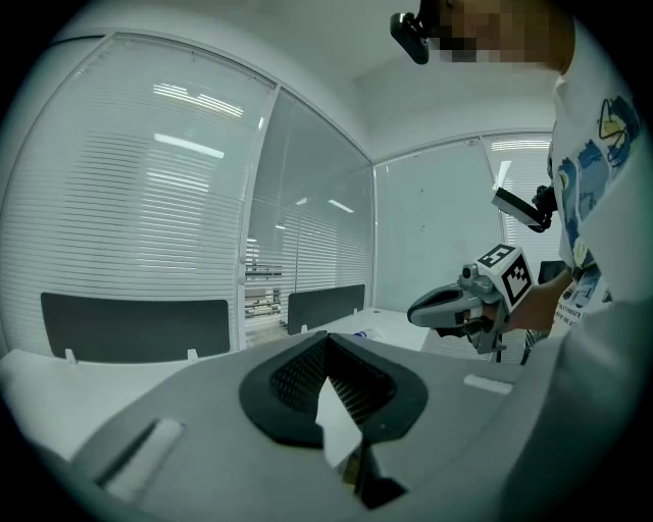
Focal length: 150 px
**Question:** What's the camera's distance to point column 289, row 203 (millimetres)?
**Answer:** 495 mm

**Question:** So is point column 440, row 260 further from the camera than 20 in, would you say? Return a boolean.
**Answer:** true

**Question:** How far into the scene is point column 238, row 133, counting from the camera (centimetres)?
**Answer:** 36.5 cm

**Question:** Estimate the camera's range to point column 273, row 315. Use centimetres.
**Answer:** 48.1 cm

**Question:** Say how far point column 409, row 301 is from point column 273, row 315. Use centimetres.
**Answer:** 82.4 cm

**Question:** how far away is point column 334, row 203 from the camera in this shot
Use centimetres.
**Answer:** 63.0 cm

